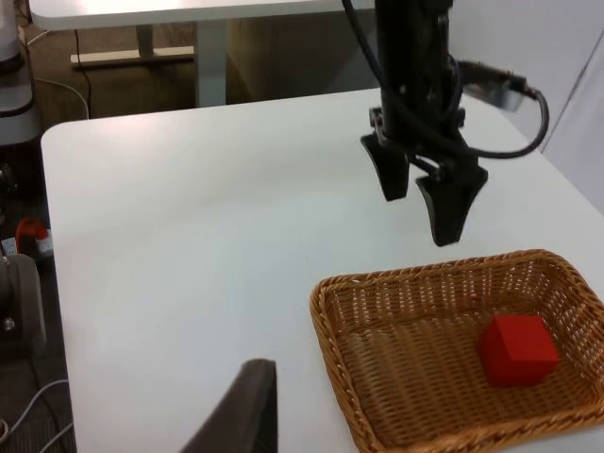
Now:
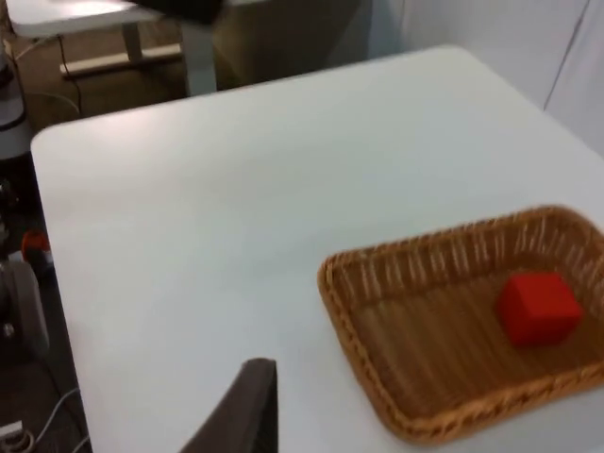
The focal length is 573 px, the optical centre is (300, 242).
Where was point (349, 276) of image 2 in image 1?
[340, 301]
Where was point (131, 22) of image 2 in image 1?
[146, 24]
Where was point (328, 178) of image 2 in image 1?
[328, 201]
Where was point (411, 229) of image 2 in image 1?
[404, 260]
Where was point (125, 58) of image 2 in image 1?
[136, 55]
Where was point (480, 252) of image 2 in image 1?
[468, 289]
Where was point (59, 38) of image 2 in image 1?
[75, 30]
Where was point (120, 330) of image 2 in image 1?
[112, 333]
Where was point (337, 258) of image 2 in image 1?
[330, 282]
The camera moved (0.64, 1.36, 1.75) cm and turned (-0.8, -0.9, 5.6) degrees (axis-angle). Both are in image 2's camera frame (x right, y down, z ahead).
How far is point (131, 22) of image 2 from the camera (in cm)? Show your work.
Same point in image 1: (146, 24)
Lens distortion: small
With the camera's turn undone = (146, 24) rotated by (0.8, 0.9, -5.6) degrees = (134, 31)
Disparity in y = 31 - 22 = 9 px, too small to triangulate
Depth by eye ≈ 105.6 cm
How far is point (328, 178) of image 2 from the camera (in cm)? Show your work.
Same point in image 1: (328, 201)
Lens distortion: small
With the camera's turn undone = (328, 201) rotated by (0.8, 0.9, -5.6) degrees = (333, 190)
Disparity in y = 190 - 178 = 12 px
Pixels from centre = 190 - 242 = -52 px
Depth = (focal length * move down - pixels from centre * move ahead) / disparity = (573 * 1.36 - (-52) * 1.75) / 12 = (779.28 - (-91)) / 12 = 870.28 / 12 = 72.5 cm
